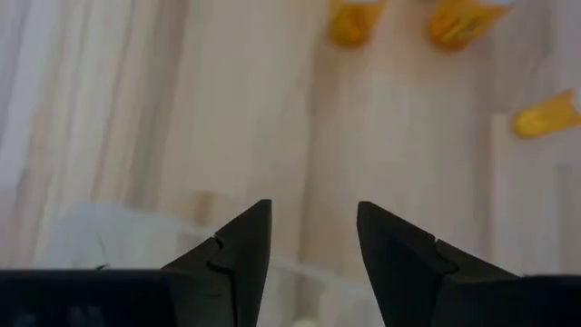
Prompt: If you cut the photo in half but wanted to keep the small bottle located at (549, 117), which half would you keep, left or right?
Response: right

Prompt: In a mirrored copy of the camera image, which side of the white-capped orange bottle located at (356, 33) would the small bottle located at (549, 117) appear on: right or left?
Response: left

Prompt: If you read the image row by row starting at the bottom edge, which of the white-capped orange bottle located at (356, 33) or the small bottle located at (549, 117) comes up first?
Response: the small bottle

